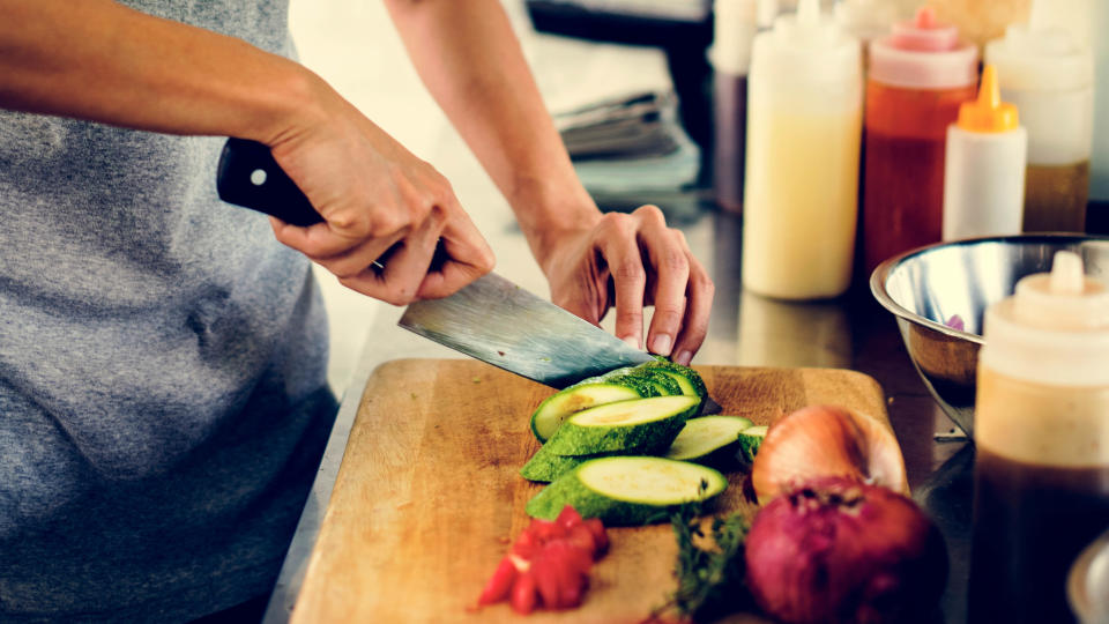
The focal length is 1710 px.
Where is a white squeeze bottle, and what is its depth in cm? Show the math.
Pixel: (985, 166)
Opposite edges: (976, 236), (992, 67)
Span in the image = √((992 - 976)² + (236 - 67)²) = 170 px
True span ≈ 10.4 cm
Depth = focal length · true span / span in the image = 1710 · 10.4 / 170 = 104.6 cm
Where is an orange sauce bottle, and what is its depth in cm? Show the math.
Pixel: (910, 133)
Opposite edges: (869, 272), (931, 10)
Span in the image = √((931 - 869)² + (272 - 10)²) = 269 px
True span ≈ 17.5 cm
Depth = focal length · true span / span in the image = 1710 · 17.5 / 269 = 111.2 cm
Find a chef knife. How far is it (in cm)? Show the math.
Pixel: (462, 312)
Opposite edges: (220, 166), (712, 409)
Span in the image = √((712 - 220)² + (409 - 166)²) = 549 px
True span ≈ 31.4 cm
Depth = focal length · true span / span in the image = 1710 · 31.4 / 549 = 97.8 cm
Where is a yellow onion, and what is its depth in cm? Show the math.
Pixel: (826, 452)
Opposite edges: (754, 457), (900, 448)
Span in the image = √((900 - 754)² + (457 - 448)²) = 146 px
True span ≈ 7.1 cm
Depth = focal length · true span / span in the image = 1710 · 7.1 / 146 = 83.2 cm
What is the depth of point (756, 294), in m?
1.185
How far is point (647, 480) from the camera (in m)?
0.874
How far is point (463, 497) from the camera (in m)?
0.902
